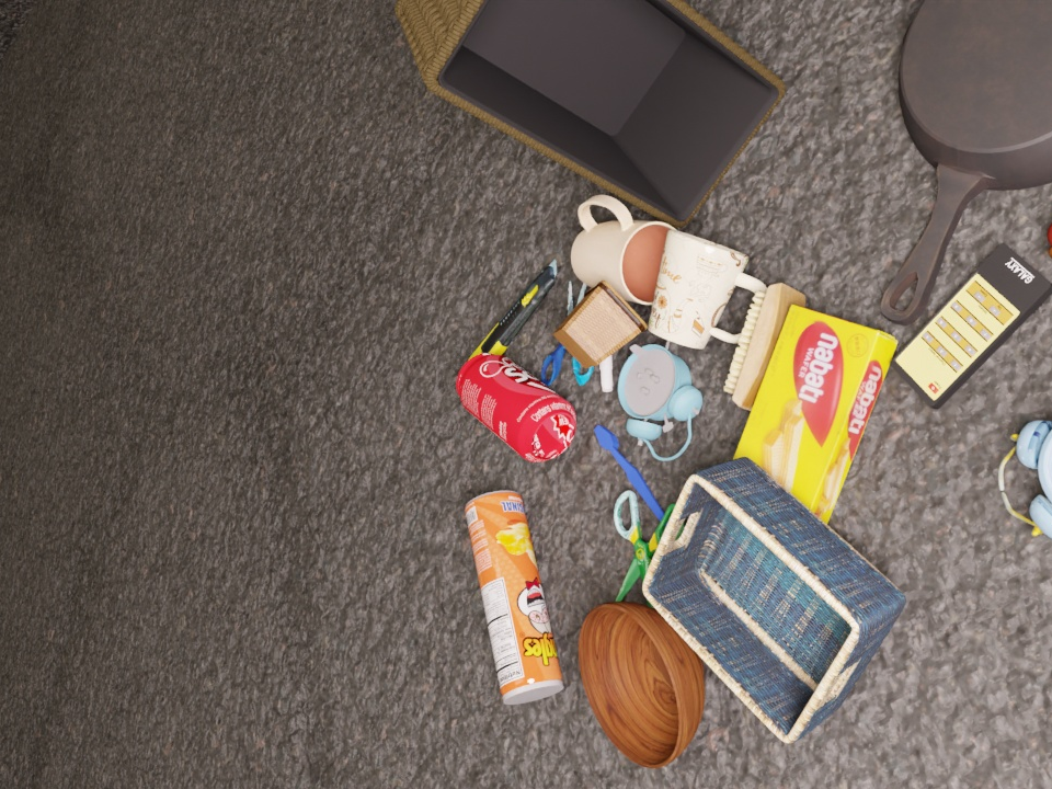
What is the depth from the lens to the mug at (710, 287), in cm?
95.8
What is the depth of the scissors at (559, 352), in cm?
110.5
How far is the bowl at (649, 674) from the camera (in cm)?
90.1
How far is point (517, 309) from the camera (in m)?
1.145
